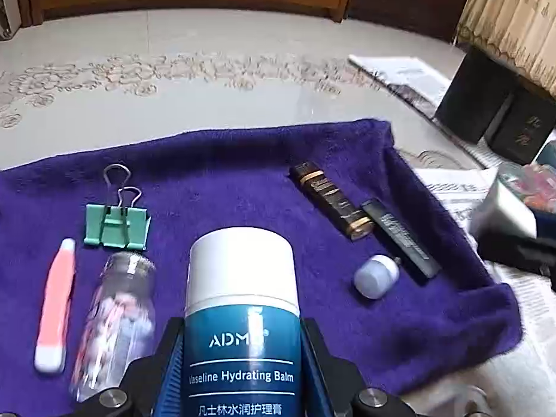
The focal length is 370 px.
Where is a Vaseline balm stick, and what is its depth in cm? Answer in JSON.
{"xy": [242, 358], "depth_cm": 8.9}
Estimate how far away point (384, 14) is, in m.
1.969
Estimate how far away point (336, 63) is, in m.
0.481
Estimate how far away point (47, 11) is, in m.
1.486
